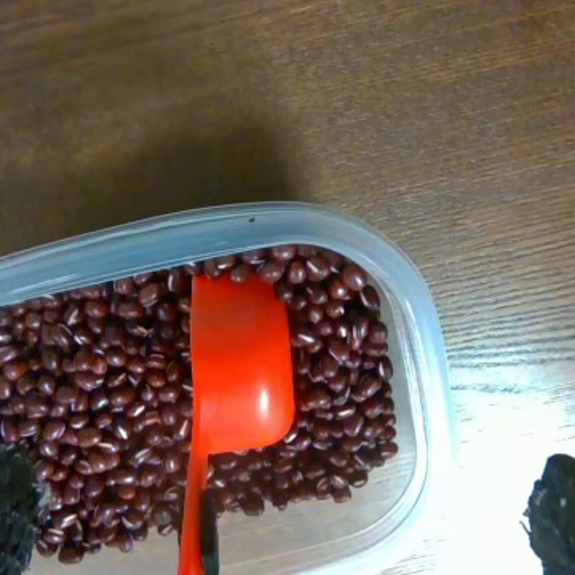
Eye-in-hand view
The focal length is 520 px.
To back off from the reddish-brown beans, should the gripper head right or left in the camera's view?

right

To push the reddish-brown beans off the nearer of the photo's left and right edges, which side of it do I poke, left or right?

right

